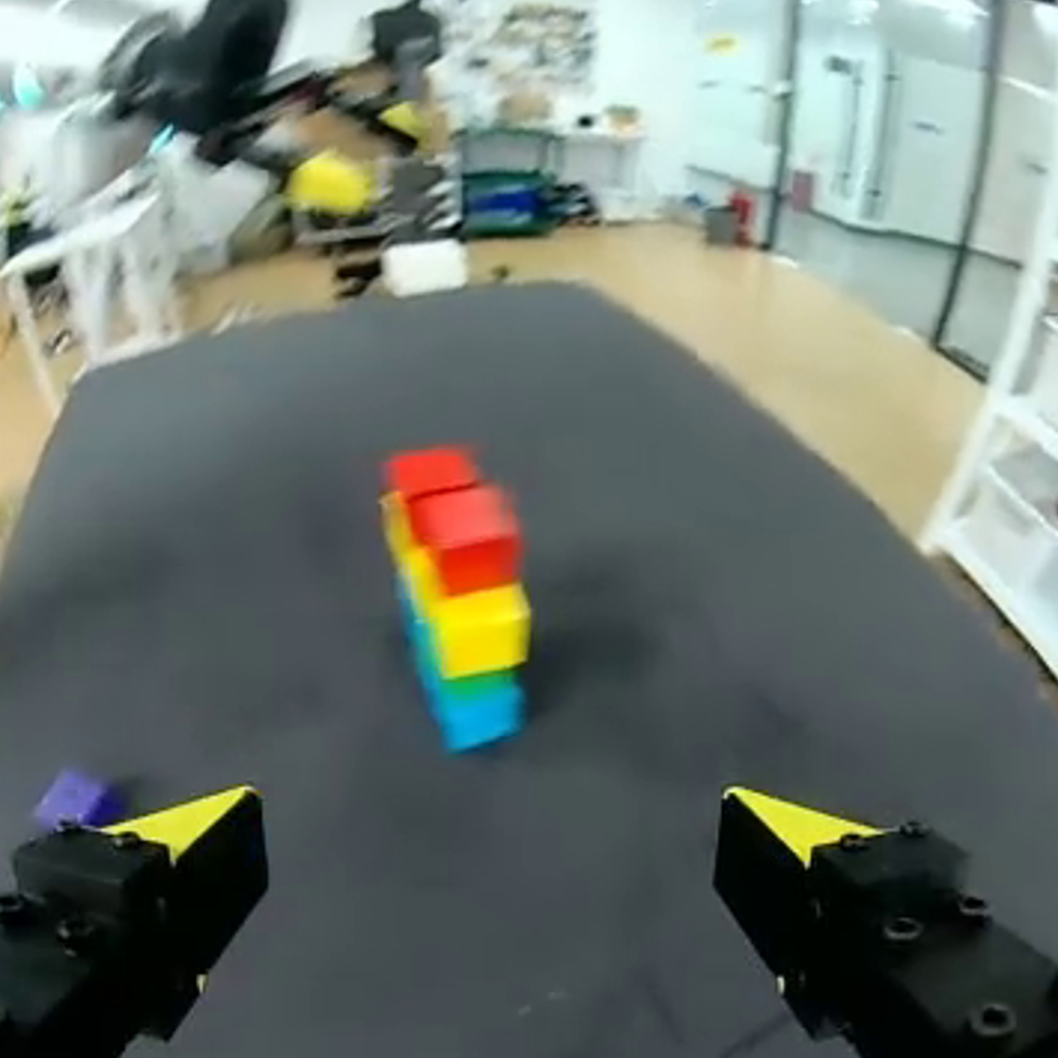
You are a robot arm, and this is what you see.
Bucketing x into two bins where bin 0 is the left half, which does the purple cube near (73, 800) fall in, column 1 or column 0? column 0
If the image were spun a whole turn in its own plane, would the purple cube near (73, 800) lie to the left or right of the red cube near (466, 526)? left
